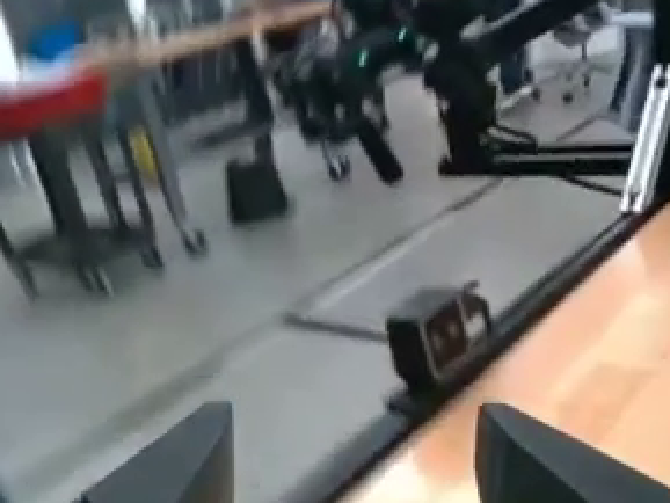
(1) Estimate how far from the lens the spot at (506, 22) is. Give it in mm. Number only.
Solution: 888
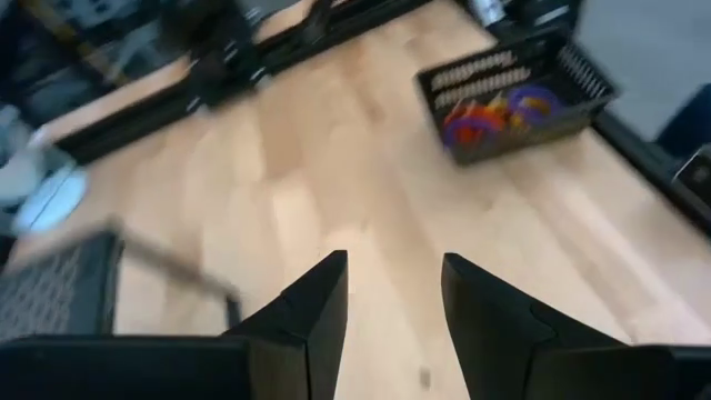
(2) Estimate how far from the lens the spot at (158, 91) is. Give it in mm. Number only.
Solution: 568
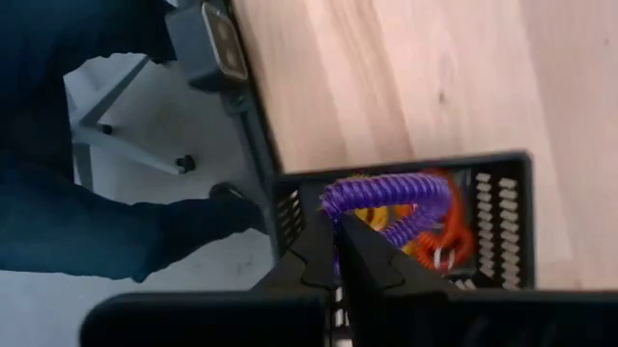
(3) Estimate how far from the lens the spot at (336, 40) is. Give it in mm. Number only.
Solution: 237
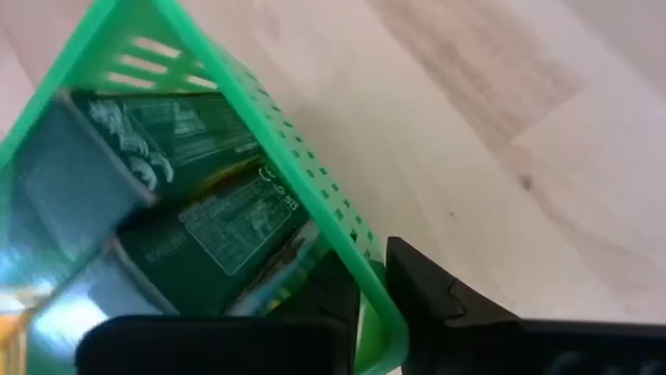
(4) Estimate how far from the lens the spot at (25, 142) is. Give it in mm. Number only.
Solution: 90
